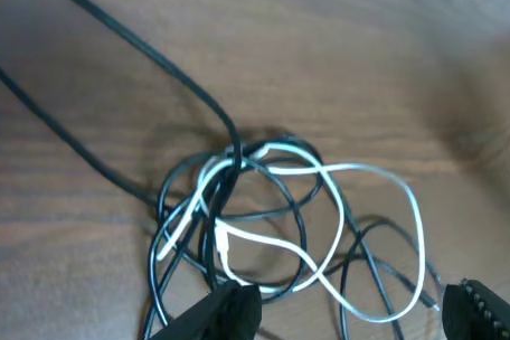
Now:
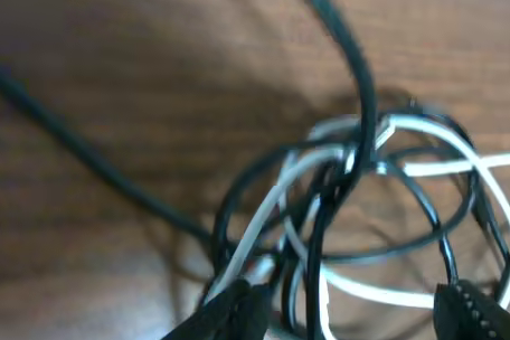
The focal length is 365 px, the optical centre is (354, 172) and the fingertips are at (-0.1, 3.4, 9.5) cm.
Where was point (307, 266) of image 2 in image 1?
[210, 220]
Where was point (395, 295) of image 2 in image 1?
[263, 238]
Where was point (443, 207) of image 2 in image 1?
[297, 193]
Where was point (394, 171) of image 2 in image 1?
[263, 171]
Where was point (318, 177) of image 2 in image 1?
[222, 174]
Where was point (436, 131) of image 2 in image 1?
[295, 150]
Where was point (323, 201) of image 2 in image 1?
[221, 185]
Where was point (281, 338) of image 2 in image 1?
[194, 265]
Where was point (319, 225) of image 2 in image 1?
[218, 198]
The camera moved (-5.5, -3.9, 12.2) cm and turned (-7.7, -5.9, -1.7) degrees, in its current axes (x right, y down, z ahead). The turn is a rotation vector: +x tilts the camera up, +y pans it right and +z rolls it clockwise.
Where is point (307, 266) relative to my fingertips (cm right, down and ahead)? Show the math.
In image 1: (210, 220)
Lens distortion: small
Without the rotation = (210, 220) rotated by (7.7, 5.9, 1.7) degrees = (252, 166)
Disparity in y = 166 - 266 = -100 px
Pixels from centre = 166 - 172 = -6 px
Depth = (focal length * move down - pixels from centre * move ahead) / disparity = (365 * (-3.9) - (-6) * 12.2) / (-100) = (-1423.5 - (-73.2)) / (-100) = -1350.3 / (-100) = 13.5 cm
Right of the camera = (x - centre x) * depth / focal length = (307 - 354) * 13.5 / 365 = -1.7 cm
Down from the camera = (y - centre y) * depth / focal length = (266 - 172) * 13.5 / 365 = 3.5 cm
From the fingertips = (right, down, depth) - fingertips = (-1.7, 3.5, 13.5) - (-0.1, 3.4, 9.5) = (-1.6, 0.1, 4.0) cm
Between the fingers? no
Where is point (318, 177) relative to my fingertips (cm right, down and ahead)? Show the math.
In image 1: (222, 174)
Lens distortion: small
Without the rotation = (222, 174) rotated by (7.7, 5.9, 1.7) degrees = (263, 122)
Disparity in x = 263 - 318 = -55 px
Pixels from centre = 263 - 354 = -91 px
Depth = (focal length * move right - pixels from centre * move ahead) / disparity = (365 * (-5.5) - (-91) * 12.2) / (-55) = (-2007.5 - (-1110.2)) / (-55) = -897.3 / (-55) = 16.3 cm
Right of the camera = (x - centre x) * depth / focal length = (318 - 354) * 16.3 / 365 = -1.6 cm
Down from the camera = (y - centre y) * depth / focal length = (177 - 172) * 16.3 / 365 = 0.2 cm
From the fingertips = (right, down, depth) - fingertips = (-1.6, 0.2, 16.3) - (-0.1, 3.4, 9.5) = (-1.5, -3.2, 6.8) cm
Between the fingers? no
